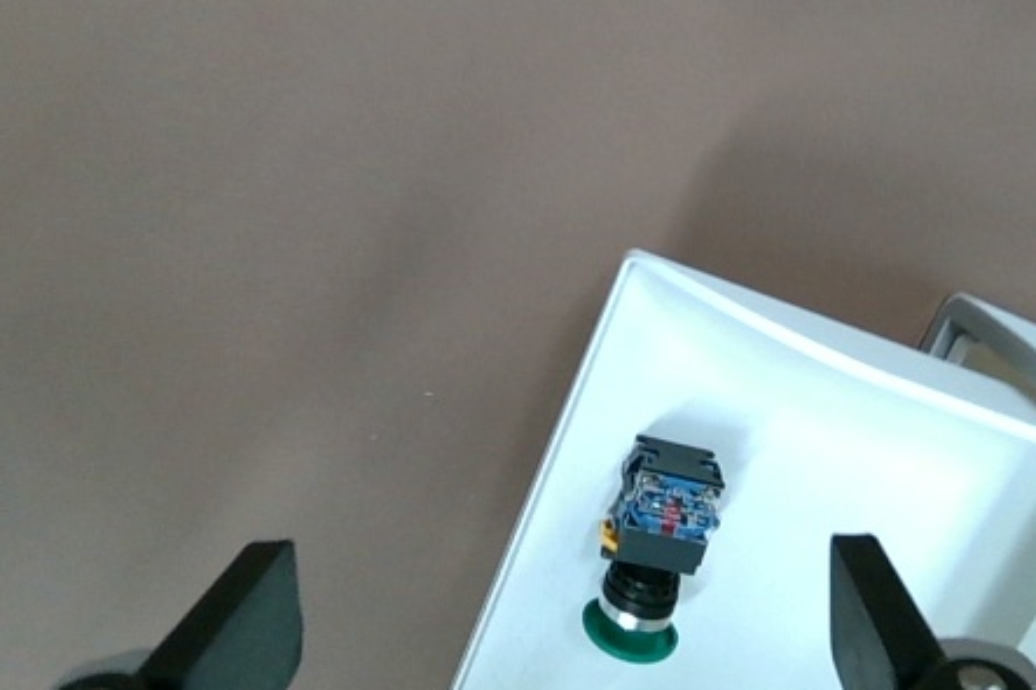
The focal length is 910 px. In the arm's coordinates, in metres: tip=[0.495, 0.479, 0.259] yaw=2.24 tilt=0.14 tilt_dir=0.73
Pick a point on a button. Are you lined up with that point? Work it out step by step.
Button: pixel (660, 534)
Where the gripper would land: (587, 212)
Offset right in the picture ≈ 0.026 m
Offset up in the picture ≈ -0.096 m
Picture right, in the arm's axes = (cos(yaw), sin(yaw)) = (cos(2.24), sin(2.24)) = (-0.620, 0.784)
Picture up, in the arm's axes = (-sin(yaw), cos(yaw)) = (-0.784, -0.620)
Move = offset right × picture right + offset up × picture up = 0.026 × (-0.620, 0.784) + (-0.096) × (-0.784, -0.620) = (0.059, 0.080) m
Target = tip + move = (0.495, 0.479) + (0.059, 0.080) = (0.554, 0.559) m
Distance to move = √(0.059² + 0.080²) = 0.099 m
Lined up (within 0.02 m)? 0.099 ≥ 0.02, so no
